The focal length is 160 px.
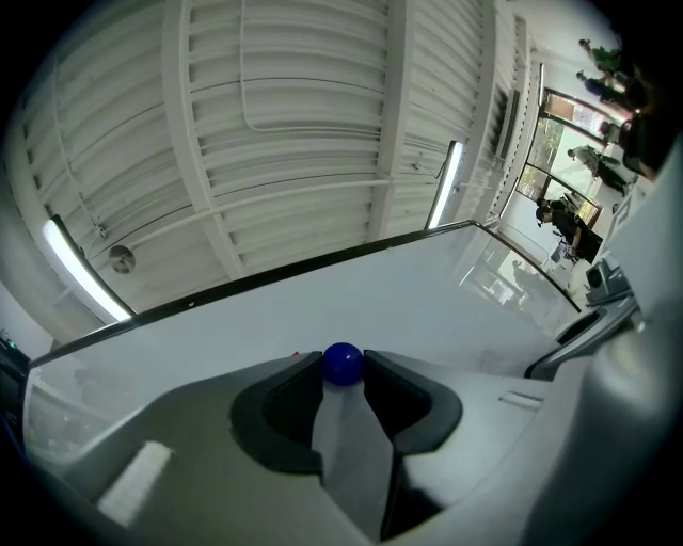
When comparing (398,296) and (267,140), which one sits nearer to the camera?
(398,296)

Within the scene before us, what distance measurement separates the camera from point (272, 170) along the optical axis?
3.329ft

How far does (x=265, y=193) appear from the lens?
1100 mm

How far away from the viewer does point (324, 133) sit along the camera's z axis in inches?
38.98

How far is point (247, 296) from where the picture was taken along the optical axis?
13.6cm

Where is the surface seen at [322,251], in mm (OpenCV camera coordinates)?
(-214, -229, 1769)

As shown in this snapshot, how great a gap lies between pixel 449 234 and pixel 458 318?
18.3 cm

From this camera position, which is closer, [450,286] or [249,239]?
[450,286]

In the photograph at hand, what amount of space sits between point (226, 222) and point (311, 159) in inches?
32.48

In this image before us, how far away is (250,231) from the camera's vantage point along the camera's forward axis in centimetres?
124.2

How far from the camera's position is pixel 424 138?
4.309 ft

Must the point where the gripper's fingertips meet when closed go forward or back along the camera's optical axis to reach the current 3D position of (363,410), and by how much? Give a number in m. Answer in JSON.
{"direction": "back", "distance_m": 0.022}

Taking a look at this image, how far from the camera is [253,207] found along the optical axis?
3.700ft

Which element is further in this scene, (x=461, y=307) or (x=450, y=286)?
(x=450, y=286)

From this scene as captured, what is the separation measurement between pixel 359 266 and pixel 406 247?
80 mm

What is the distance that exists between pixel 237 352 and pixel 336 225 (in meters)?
1.622

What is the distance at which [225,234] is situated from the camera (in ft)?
3.503

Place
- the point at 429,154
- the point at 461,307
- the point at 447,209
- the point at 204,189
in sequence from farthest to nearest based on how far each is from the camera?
the point at 447,209 > the point at 429,154 > the point at 204,189 > the point at 461,307

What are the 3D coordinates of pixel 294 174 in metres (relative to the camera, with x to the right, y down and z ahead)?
(-0.371, -0.755, 1.108)

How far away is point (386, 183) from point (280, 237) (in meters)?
1.075

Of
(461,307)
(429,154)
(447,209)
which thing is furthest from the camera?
(447,209)

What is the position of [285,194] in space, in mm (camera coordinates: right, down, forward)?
(-371, -507, 965)

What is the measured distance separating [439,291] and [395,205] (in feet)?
6.254

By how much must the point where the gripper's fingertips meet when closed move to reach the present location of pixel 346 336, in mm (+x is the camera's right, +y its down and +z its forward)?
(-5, -4, 7)

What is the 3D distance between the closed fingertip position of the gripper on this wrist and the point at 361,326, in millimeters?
18

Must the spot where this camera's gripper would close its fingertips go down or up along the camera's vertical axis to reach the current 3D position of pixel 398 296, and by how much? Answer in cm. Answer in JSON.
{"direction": "up", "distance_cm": 2.9}

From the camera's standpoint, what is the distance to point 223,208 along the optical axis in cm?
82.7
